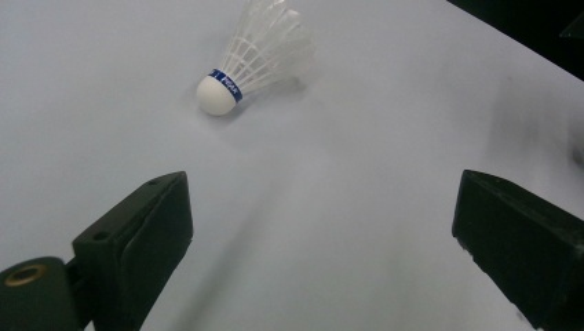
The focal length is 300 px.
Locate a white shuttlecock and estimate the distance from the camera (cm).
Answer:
(251, 58), 18.9 cm

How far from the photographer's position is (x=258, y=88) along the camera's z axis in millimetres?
205

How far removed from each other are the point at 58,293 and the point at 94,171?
13.2 cm

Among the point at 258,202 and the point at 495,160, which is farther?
the point at 495,160

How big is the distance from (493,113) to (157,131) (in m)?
0.292

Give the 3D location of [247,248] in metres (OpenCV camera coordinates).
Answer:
(-0.025, 0.046, 0.166)

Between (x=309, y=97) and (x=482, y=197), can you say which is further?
(x=309, y=97)

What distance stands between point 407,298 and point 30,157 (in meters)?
0.224

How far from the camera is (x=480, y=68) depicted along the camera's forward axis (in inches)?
12.31

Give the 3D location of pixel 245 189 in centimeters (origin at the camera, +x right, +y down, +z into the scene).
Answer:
(-2.8, 1.5, 18.3)

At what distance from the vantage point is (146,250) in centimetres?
6.8

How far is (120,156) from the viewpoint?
0.172 metres

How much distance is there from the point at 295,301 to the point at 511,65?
350 mm

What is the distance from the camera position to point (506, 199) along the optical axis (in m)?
0.068

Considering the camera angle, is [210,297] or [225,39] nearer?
[210,297]

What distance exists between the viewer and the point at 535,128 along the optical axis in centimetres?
28.6

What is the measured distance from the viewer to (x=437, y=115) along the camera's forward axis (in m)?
0.261

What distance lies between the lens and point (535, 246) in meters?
0.059
